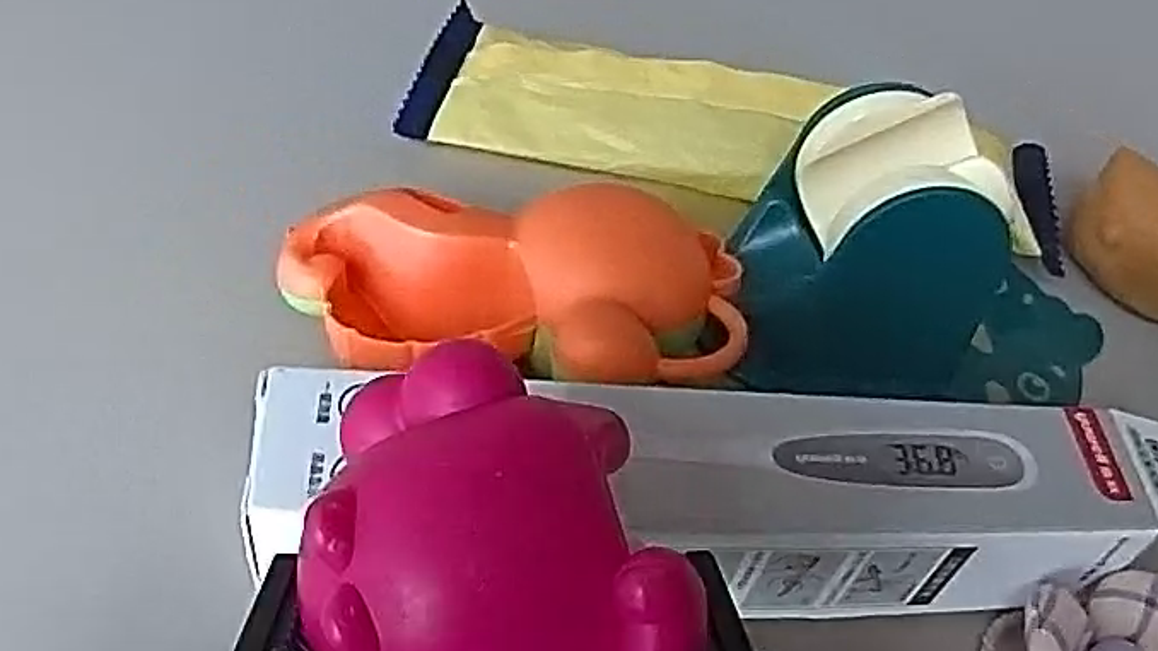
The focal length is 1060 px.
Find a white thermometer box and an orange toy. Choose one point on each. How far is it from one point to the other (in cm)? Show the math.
White thermometer box: at (829, 503), depth ≈ 14.2 cm
Orange toy: at (591, 287), depth ≈ 16.4 cm
Offset across the image ≈ 4.5 cm
Depth offset = 16.4 − 14.2 = 2.2 cm
Total distance = √(offset across the image² + depth offset²) = √(4.5² + 2.2²) = 5.0 cm
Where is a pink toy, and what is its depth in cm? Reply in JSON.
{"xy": [496, 650], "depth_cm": 9.0}
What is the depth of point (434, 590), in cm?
9.0
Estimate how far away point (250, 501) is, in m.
0.135
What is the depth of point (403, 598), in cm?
9.1
